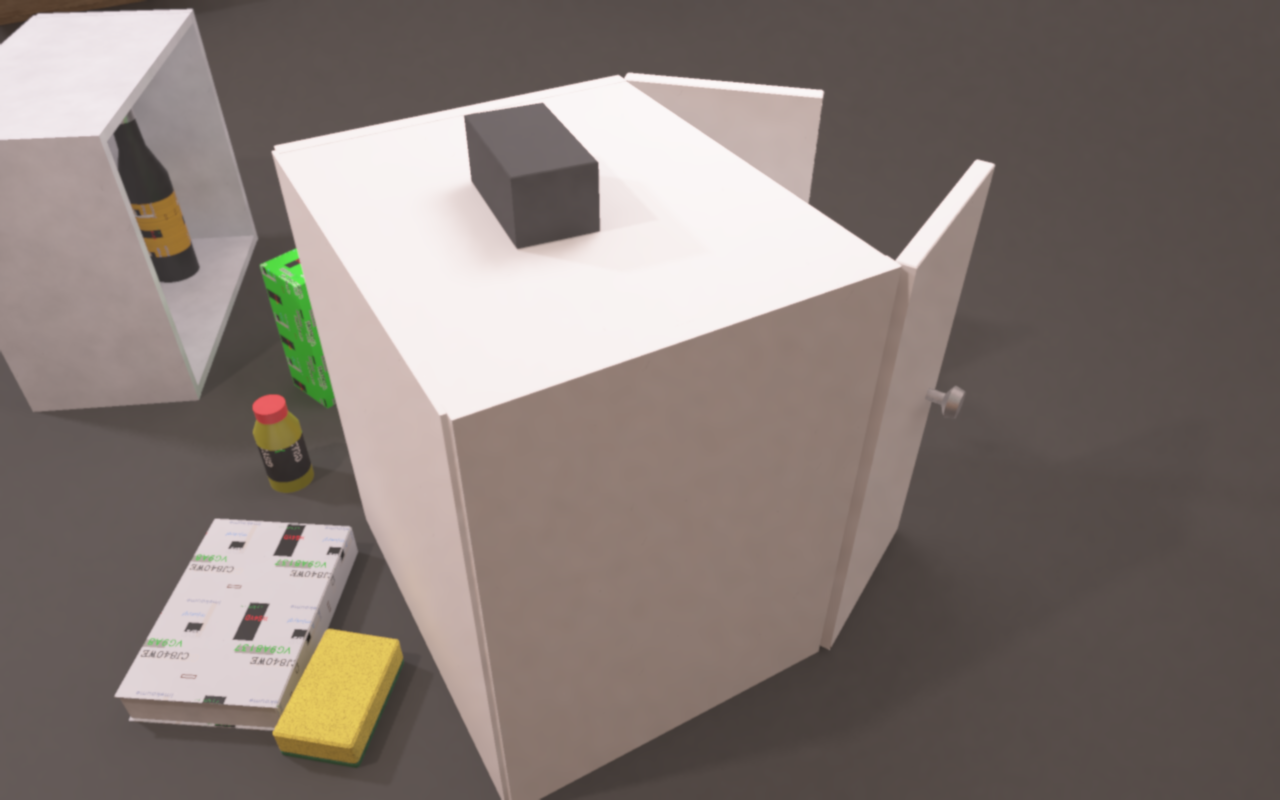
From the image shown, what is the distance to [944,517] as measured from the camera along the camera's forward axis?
0.95m

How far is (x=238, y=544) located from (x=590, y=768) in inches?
15.33

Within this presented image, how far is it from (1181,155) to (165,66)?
62.04 inches

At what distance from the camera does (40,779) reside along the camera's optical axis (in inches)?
28.63

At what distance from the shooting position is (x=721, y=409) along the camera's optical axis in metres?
0.56

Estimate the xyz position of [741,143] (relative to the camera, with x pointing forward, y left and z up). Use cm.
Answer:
(81.8, -8.8, 22.3)

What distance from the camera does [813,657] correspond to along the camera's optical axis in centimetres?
81.9

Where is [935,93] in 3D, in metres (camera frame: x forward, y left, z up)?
(1.803, -0.566, 0.588)

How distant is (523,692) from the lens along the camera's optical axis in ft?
2.05

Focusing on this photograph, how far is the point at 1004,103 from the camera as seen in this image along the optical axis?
176.8 centimetres

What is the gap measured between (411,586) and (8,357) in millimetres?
574

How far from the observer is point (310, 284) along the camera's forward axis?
2.423 feet

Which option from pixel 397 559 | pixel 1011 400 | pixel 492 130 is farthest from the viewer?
pixel 1011 400

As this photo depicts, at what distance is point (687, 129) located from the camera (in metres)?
0.73

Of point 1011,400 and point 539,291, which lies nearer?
point 539,291

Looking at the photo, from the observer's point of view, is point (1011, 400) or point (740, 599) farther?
point (1011, 400)

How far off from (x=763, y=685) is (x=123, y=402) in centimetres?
78.1
